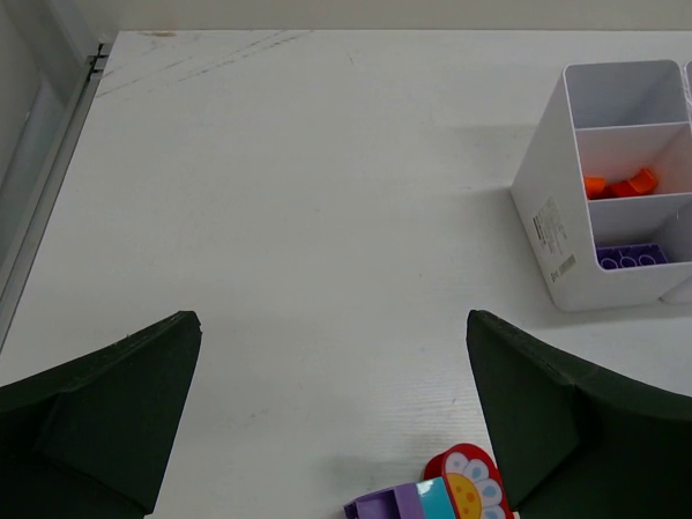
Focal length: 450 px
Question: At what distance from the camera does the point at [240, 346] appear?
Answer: Depth: 14.0 inches.

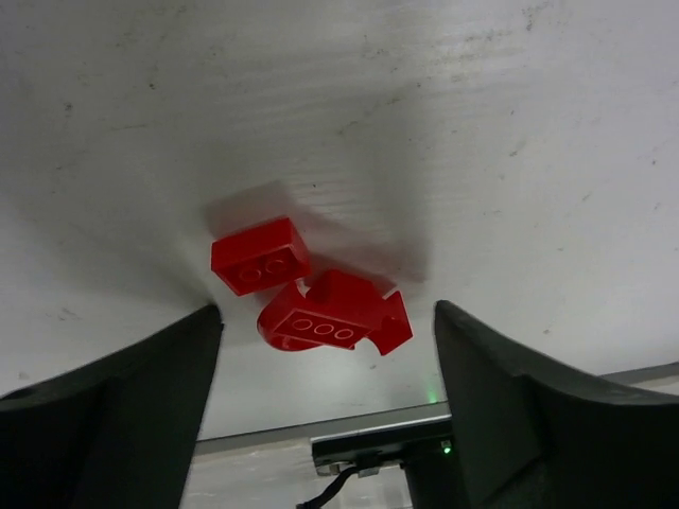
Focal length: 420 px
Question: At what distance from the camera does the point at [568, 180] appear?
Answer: Depth: 4.8 inches.

